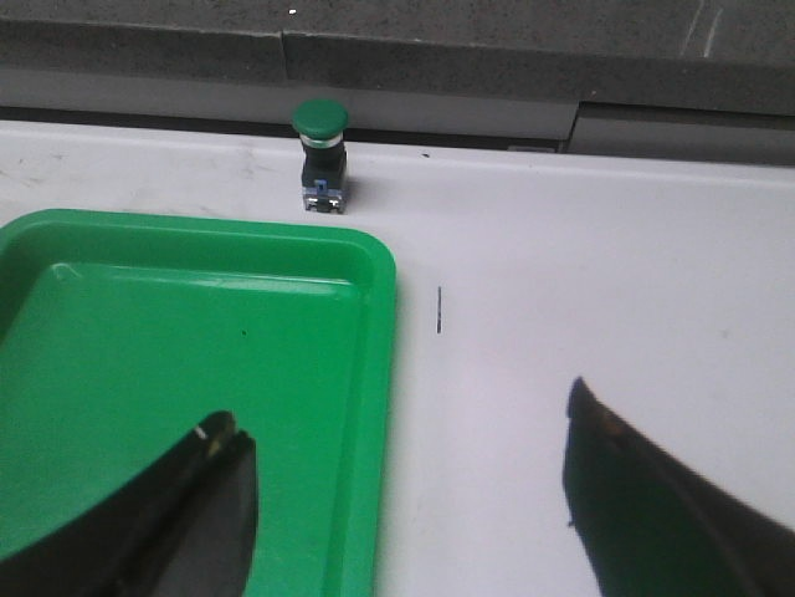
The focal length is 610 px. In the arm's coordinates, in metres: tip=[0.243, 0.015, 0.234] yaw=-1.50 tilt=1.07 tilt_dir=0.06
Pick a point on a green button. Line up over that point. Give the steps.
Green button: pixel (318, 118)
Going straight down, the gripper lands: below the image
Offset right in the image ≈ -0.052 m
Offset up in the image ≈ 0.299 m
Image right, in the arm's axes = (cos(yaw), sin(yaw)) = (cos(-1.50), sin(-1.50)) = (0.071, -0.997)
Image up, in the arm's axes = (-sin(yaw), cos(yaw)) = (0.997, 0.071)
Move = offset right × image right + offset up × image up = -0.052 × (0.071, -0.997) + 0.299 × (0.997, 0.071) = (0.294, 0.073) m
Goal = tip + move = (0.243, 0.015) + (0.294, 0.073) = (0.537, 0.088) m
Distance to move = √(0.294² + 0.073²) = 0.303 m
Lined up to begin with (within 0.02 m)? 0.303 ≥ 0.02, so no
